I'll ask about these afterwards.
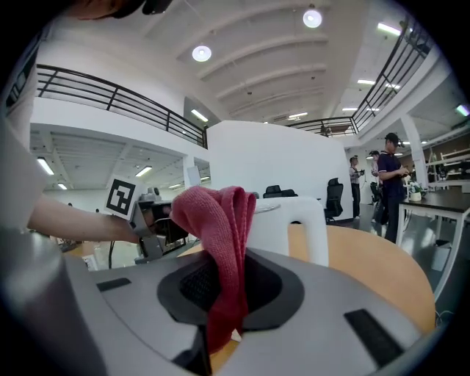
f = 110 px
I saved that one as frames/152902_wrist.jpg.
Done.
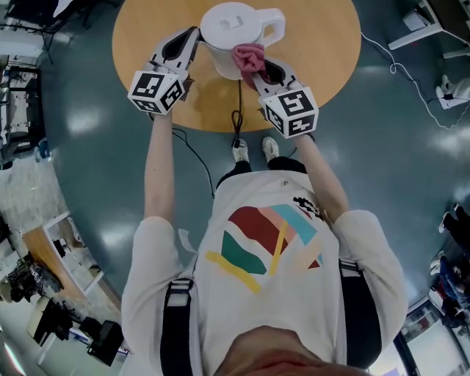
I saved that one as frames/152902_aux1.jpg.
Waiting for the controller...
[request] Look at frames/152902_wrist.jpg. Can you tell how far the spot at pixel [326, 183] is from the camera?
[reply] It's about 2.29 metres away.
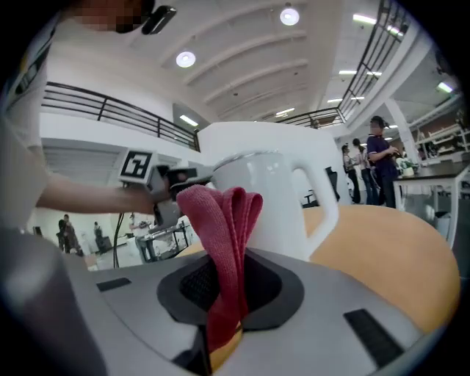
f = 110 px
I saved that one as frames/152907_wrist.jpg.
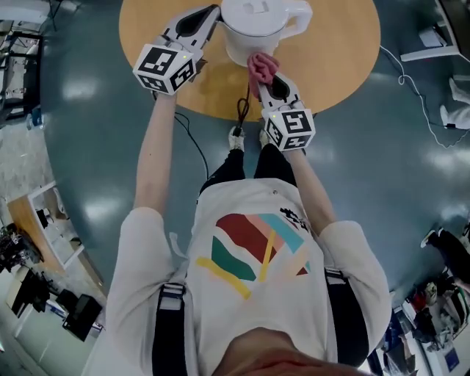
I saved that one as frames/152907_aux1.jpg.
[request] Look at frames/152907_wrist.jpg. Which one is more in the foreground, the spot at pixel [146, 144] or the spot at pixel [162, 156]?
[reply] Looks like the spot at pixel [146, 144].
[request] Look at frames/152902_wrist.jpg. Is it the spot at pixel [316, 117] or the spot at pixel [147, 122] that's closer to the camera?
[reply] The spot at pixel [147, 122] sits closer.
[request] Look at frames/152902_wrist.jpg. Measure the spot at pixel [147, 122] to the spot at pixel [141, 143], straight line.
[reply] Estimated: 0.65 metres.
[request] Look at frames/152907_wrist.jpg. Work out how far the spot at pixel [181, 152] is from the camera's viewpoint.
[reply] That's 2.96 metres.
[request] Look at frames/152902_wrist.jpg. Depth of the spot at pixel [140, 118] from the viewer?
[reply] Somewhere near 1.88 metres.
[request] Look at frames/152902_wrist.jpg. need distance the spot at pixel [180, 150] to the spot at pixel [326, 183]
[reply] It comes to 3.86 metres.
